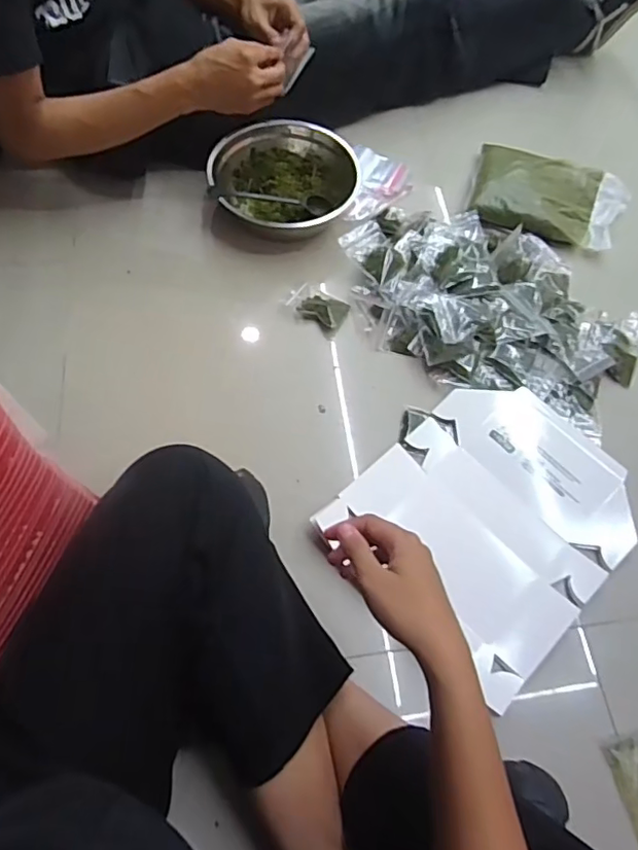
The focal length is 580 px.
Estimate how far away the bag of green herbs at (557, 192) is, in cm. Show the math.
Opposite edges: (473, 172), (623, 212)
True span ~ 25.9 cm
Apparent span = sqrt((623 - 473)**2 + (212 - 172)**2) = 155 px
Distance = focal length * true span / apparent span = 580 * 25.9 / 155 = 96.9 cm
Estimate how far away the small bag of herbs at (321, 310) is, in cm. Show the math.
Opposite edges: (292, 291), (342, 324)
True span ~ 8.9 cm
Apparent span = sqrt((342 - 292)**2 + (324 - 291)**2) = 60 px
Distance = focal length * true span / apparent span = 580 * 8.9 / 60 = 86.0 cm
